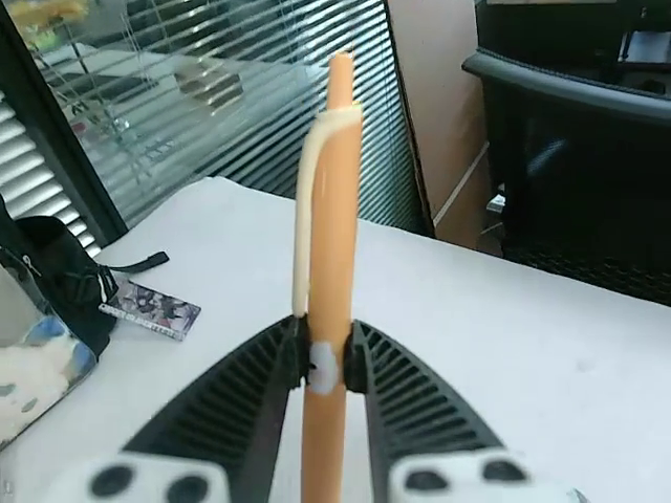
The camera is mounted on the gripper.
depth of the spot at <279, 35>: 89.9 cm
depth at the spot at <136, 427>: 45.7 cm
the spot at <197, 40> behind the spot at <312, 383> (depth): 64.4 cm
Euclidean distance the spot at <312, 383> to the spot at <238, 286>: 47.0 cm
est. distance the spot at <550, 115> to the spot at <279, 35>: 58.9 cm
deeper object, the spot at <224, 119> vs the spot at <550, 115>: the spot at <224, 119>
depth reading for the spot at <238, 286>: 58.5 cm
